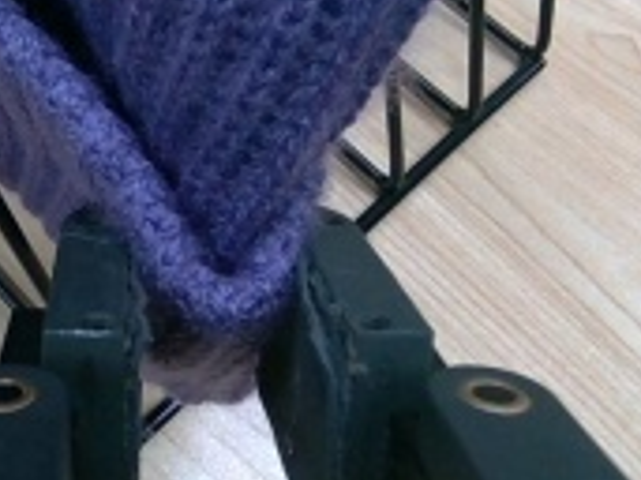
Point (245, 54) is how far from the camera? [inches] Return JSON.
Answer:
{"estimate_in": 2.6}
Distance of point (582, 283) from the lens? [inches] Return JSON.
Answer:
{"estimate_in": 9.1}
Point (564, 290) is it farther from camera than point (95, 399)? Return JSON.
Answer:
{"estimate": true}
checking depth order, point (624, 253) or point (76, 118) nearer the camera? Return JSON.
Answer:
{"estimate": "point (76, 118)"}
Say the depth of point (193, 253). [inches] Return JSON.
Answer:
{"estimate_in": 2.9}
